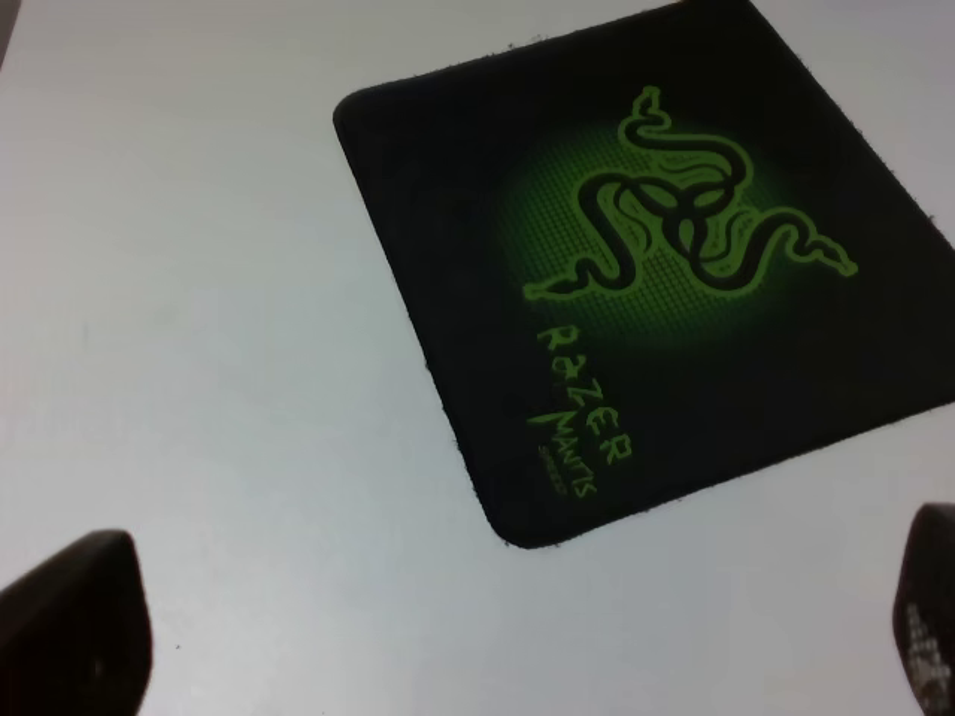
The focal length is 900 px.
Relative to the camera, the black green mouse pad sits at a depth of 43.4 cm.
